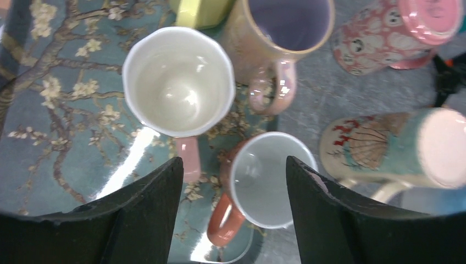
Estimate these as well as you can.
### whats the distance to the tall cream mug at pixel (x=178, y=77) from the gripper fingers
9.3 centimeters

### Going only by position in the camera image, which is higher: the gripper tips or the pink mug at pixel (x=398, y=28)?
the pink mug at pixel (x=398, y=28)

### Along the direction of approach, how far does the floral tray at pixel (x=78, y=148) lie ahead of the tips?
7.0 centimeters

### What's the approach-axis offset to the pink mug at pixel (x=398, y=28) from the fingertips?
16.9 centimeters

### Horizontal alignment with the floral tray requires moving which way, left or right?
left

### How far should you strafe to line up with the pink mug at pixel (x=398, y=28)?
right: 18.0 centimeters

